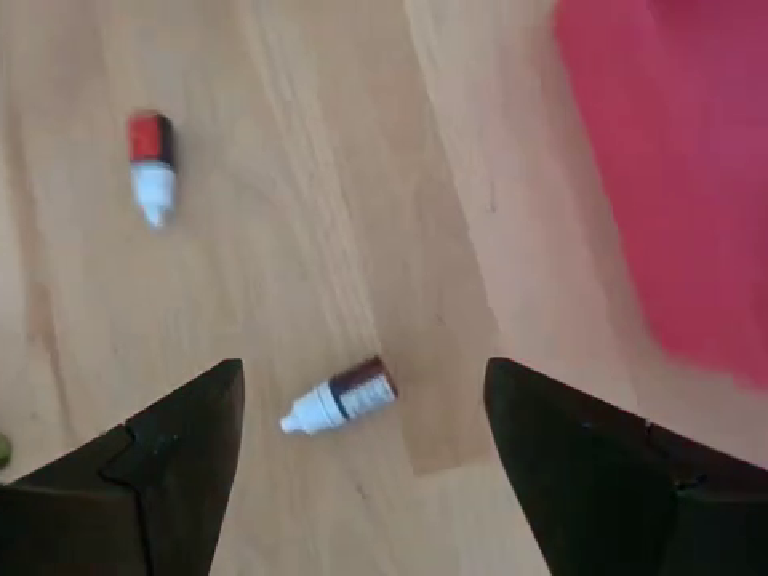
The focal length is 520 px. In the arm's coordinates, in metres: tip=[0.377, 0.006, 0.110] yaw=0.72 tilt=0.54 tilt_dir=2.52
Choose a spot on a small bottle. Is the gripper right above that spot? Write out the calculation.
Small bottle: at (359, 391)
Where the gripper would land: (373, 380)
Error right in the picture ≈ -0.006 m
Error up in the picture ≈ -0.004 m
Picture right, in the arm's axes = (cos(yaw), sin(yaw)) = (cos(0.72), sin(0.72)) = (0.752, 0.659)
Picture up, in the arm's axes = (-sin(yaw), cos(yaw)) = (-0.659, 0.752)
Move = error right × picture right + error up × picture up = -0.006 × (0.752, 0.659) + (-0.004) × (-0.659, 0.752) = (-0.002, -0.007) m
Goal = tip + move = (0.377, 0.006) + (-0.002, -0.007) = (0.375, -0.001) m
Length of the move = √((-0.002)² + (-0.007)²) = 0.007 m
Lined up (within 0.02 m)? 0.007 < 0.02, so yes
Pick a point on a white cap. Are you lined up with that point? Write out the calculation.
White cap: at (152, 173)
Where the gripper would land: (373, 380)
Error right in the picture ≈ -0.091 m
Error up in the picture ≈ 0.085 m
Picture right, in the arm's axes = (cos(yaw), sin(yaw)) = (cos(0.72), sin(0.72)) = (0.752, 0.659)
Picture up, in the arm's axes = (-sin(yaw), cos(yaw)) = (-0.659, 0.752)
Move = error right × picture right + error up × picture up = -0.091 × (0.752, 0.659) + 0.085 × (-0.659, 0.752) = (-0.124, 0.004) m
Goal = tip + move = (0.377, 0.006) + (-0.124, 0.004) = (0.253, 0.010) m
Length of the move = √((-0.124)² + 0.004²) = 0.124 m
Lined up (within 0.02 m)? 0.124 ≥ 0.02, so no
